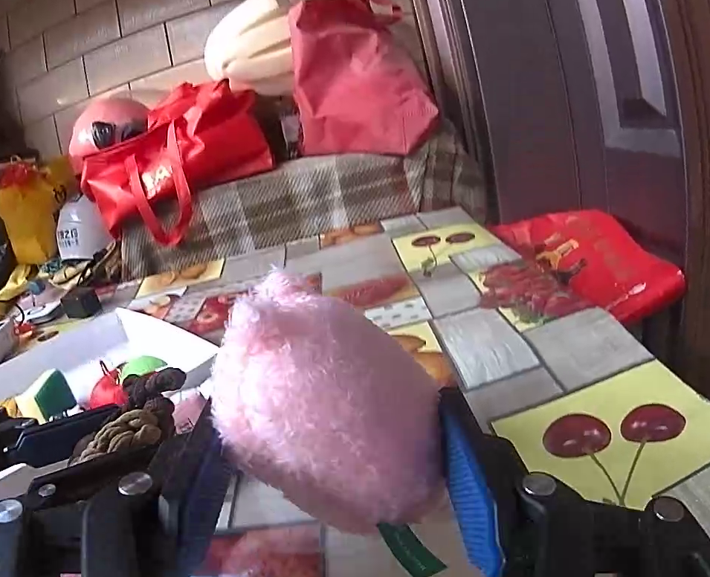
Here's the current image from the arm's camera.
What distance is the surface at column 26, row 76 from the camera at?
101.7cm
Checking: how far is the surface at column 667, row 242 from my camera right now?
55.6cm
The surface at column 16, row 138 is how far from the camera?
104.9cm
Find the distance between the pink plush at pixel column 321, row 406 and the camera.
9.6cm
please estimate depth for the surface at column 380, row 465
9.5cm
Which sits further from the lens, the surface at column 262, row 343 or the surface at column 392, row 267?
The surface at column 392, row 267
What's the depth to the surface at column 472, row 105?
81.2cm
